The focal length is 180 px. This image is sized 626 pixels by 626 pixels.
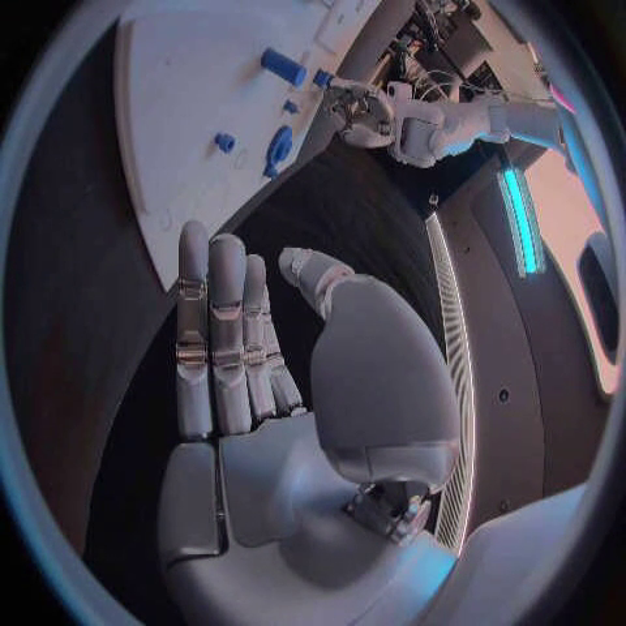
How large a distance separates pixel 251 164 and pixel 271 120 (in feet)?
0.200

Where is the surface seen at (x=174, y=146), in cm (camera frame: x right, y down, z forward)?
(-9.9, -9.8, 8.5)

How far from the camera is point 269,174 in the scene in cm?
27.8

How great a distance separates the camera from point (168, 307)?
0.737 ft

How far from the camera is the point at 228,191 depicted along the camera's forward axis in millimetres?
209

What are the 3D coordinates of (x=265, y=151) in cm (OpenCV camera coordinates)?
(-6.9, -20.6, 23.2)

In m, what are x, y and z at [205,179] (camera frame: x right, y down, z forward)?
(-0.109, -0.113, 0.147)

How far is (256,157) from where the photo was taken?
0.217 m

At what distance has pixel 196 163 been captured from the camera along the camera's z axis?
120mm

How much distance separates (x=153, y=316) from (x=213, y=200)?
0.151 m

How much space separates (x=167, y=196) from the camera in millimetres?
110

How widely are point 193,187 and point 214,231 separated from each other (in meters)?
0.104

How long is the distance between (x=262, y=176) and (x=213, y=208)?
0.137 meters

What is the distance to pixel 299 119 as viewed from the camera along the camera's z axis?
259 millimetres

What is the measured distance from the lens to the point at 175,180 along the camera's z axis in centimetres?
10.8

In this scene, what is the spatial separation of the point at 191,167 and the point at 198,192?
36 mm

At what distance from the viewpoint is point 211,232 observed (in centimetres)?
23.1
